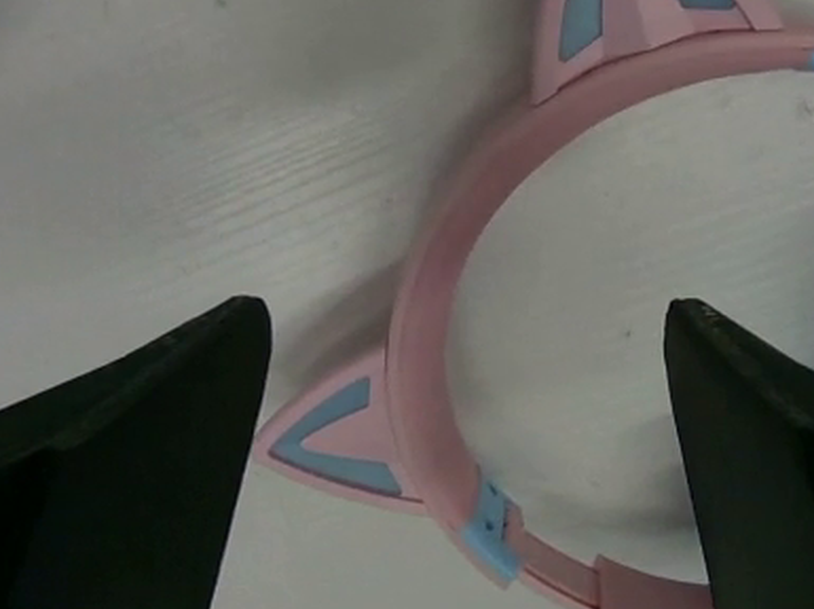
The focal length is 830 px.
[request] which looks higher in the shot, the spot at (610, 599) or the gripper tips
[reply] The gripper tips.
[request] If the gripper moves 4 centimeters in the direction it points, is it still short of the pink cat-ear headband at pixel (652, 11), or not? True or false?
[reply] True.
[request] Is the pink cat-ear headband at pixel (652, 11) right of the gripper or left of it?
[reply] Right.
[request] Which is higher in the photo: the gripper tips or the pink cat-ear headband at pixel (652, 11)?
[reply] The pink cat-ear headband at pixel (652, 11).
